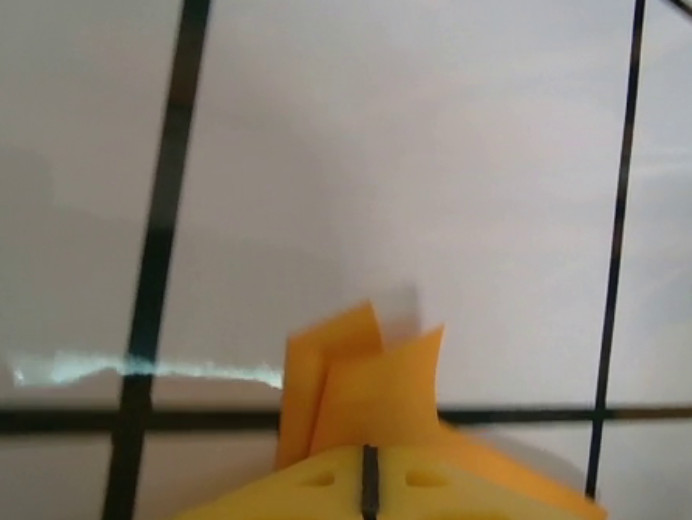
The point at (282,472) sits 0.082 meters from the camera.
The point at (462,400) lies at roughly 0.109 meters from the camera.
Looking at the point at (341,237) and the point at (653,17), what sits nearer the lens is the point at (341,237).
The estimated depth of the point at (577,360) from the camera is 0.128 meters.
